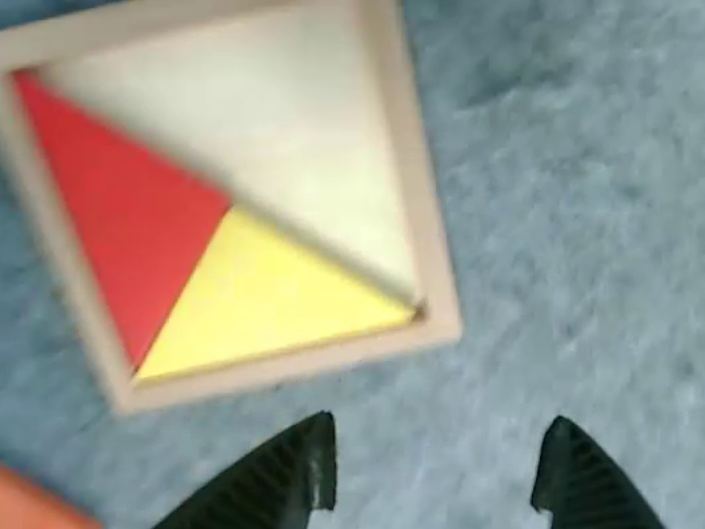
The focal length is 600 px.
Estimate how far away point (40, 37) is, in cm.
16.7
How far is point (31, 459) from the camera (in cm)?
21.7
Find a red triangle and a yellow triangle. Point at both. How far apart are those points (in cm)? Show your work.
Red triangle: at (145, 217), depth: about 18.4 cm
Yellow triangle: at (261, 295), depth: about 19.5 cm
Offset in the image plane: about 4.0 cm
Depth offset = 19.5 - 18.4 = 1.1 cm
Straight-line distance = sqrt(offset in the image plane^2 + depth offset^2) = sqrt(4.0^2 + 1.1^2) = 4.1 cm
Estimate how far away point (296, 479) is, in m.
0.105
